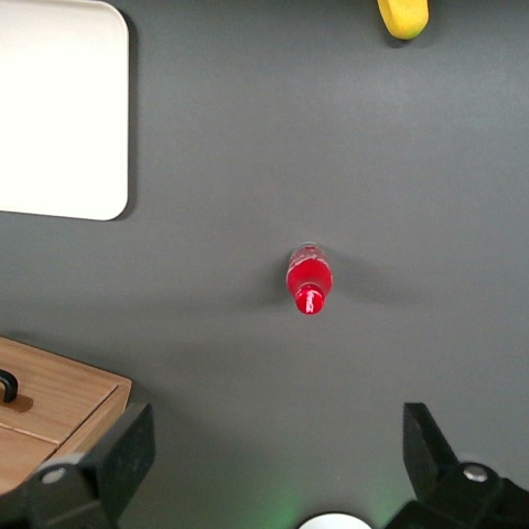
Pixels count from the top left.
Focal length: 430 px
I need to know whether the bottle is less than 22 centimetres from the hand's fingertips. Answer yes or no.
no
